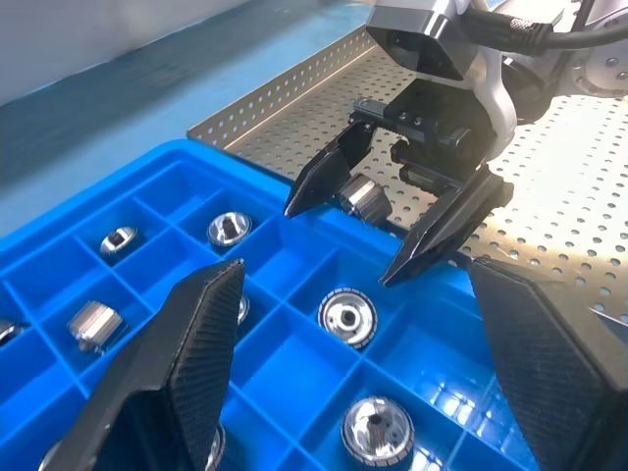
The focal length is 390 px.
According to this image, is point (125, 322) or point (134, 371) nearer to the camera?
point (134, 371)

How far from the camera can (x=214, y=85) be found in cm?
52.9

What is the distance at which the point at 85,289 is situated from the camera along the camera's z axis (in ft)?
0.806

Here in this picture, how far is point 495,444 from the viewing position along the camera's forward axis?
0.186 meters

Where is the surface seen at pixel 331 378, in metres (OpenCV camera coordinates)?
(0.010, 0.079, 0.218)

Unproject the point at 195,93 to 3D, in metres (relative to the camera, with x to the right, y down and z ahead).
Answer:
(-0.162, -0.200, 0.518)

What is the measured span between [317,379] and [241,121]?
0.312m

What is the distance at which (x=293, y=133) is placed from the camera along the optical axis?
1.407 feet

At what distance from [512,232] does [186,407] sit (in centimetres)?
29.4

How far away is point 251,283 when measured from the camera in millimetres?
236

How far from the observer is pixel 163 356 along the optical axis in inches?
2.51

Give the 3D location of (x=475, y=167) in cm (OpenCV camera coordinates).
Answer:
(8.5, -3.8, 20.1)

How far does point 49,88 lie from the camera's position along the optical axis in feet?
1.860

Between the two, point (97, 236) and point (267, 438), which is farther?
point (97, 236)

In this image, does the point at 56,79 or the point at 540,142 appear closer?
the point at 540,142

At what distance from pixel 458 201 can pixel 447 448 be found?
12.0cm

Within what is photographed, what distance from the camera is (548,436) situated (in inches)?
2.74

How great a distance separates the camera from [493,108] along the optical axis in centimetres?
18.7

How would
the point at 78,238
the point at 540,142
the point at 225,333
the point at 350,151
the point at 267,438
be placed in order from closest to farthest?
the point at 225,333
the point at 267,438
the point at 350,151
the point at 78,238
the point at 540,142

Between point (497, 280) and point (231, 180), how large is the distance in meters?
0.232

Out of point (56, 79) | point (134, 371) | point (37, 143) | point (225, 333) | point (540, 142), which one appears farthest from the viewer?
point (56, 79)

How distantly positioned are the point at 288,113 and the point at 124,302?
0.302m

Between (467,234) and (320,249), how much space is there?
9.9 centimetres
